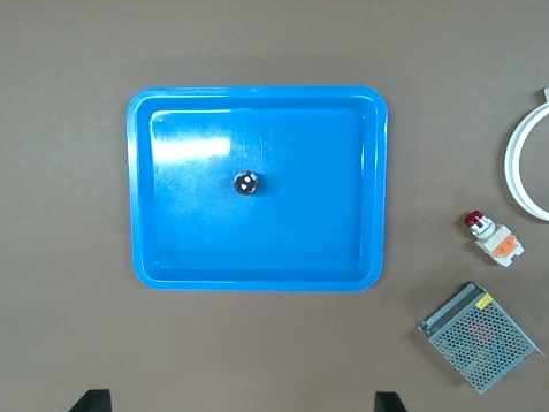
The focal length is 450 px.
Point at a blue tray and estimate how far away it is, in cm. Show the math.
Position in the image: (306, 144)
Opposite edges: (130, 188), (384, 188)
Span in pixels = 384 − 130 = 254 px
Actual span ≈ 33.3 cm
Depth = focal length × actual span ÷ span in pixels = 450 × 33.3 ÷ 254 = 59.0 cm
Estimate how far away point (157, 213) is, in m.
0.615
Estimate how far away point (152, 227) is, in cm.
61.3
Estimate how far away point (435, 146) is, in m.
0.590
